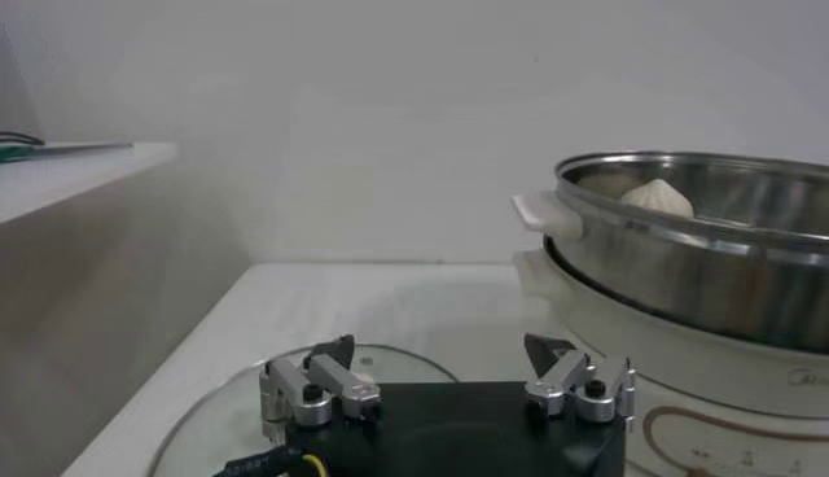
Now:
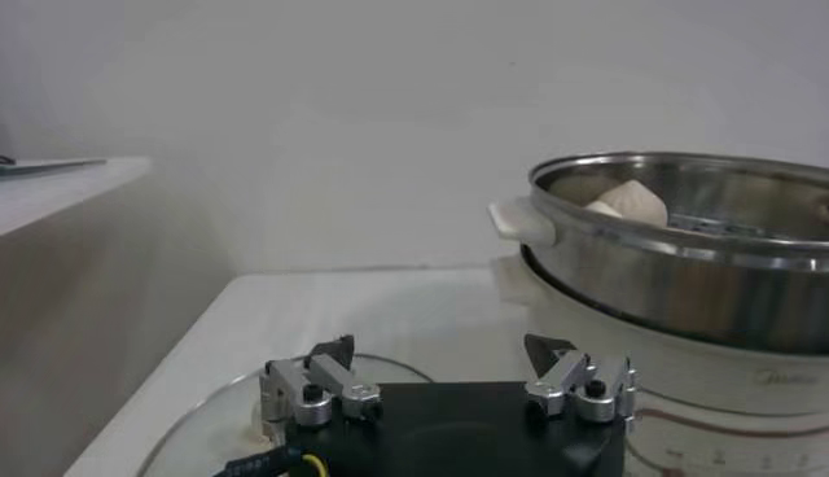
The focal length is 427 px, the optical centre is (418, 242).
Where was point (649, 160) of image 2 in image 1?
[677, 159]
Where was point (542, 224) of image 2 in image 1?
[568, 216]
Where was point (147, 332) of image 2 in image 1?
[162, 318]
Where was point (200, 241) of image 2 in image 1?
[218, 229]
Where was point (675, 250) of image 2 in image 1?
[707, 244]
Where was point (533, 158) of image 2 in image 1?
[557, 156]
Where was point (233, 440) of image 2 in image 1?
[250, 423]
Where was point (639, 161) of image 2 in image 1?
[667, 161]
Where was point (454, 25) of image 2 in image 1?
[479, 19]
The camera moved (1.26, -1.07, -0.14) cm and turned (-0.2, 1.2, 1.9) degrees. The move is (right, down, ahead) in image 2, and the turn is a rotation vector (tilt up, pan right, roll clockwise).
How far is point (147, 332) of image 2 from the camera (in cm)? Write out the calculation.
Same point in image 1: (162, 318)
Lens distortion: small
Corrected for the turn = (162, 318) rotated by (0.2, -1.2, -1.9) degrees = (153, 326)
Shift in x = 153 - 147 = 6 px, too small to triangulate
Depth ≈ 76.0 cm
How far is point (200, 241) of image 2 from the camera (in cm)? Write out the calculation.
Same point in image 1: (218, 229)
Lens distortion: small
Corrected for the turn = (218, 229) rotated by (0.2, -1.2, -1.9) degrees = (207, 234)
Shift in x = 207 - 200 = 7 px, too small to triangulate
Depth ≈ 70.3 cm
